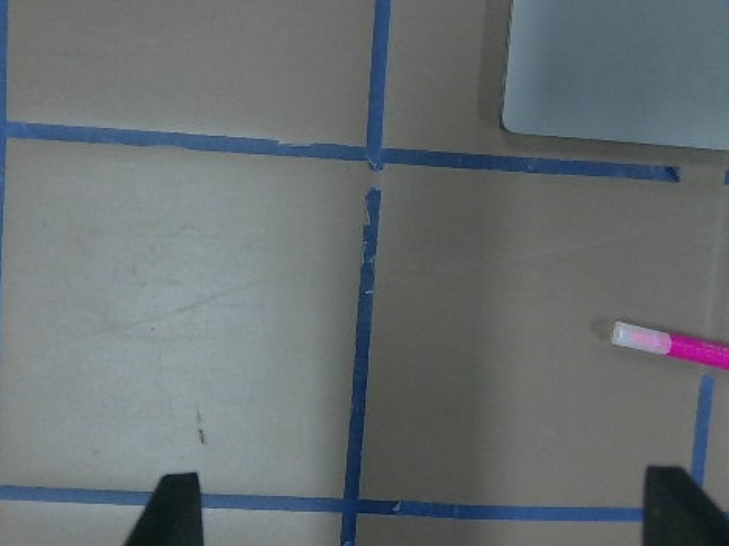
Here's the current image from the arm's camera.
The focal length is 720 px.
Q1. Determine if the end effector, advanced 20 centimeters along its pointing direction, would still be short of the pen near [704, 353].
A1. yes

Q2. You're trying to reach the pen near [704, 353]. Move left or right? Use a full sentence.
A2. For alignment with the pen near [704, 353], the direction of travel is right.

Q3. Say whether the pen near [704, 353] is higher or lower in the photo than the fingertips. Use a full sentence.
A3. In the photo, the pen near [704, 353] appears higher than the fingertips.

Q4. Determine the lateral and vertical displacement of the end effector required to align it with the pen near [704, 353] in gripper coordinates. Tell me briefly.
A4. The gripper should go 21.7 centimeters right and 6.6 centimeters down.

